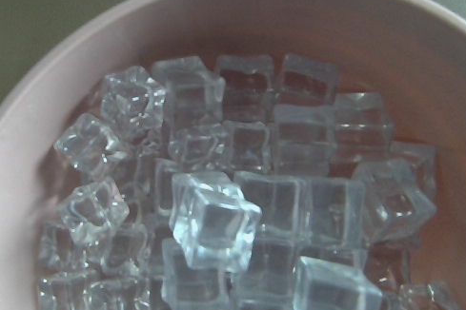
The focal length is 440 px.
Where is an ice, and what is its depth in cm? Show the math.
Pixel: (132, 95)
Edges: (129, 141), (135, 67)
Apparent size = √((135 − 129)² + (141 − 67)²) = 74 px
Real size ≈ 2.9 cm
Distance = focal length × real size / apparent size = 440 × 2.9 / 74 = 17.2 cm
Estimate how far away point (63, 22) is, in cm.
22.3
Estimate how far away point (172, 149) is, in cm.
17.3
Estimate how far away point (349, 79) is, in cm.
17.7
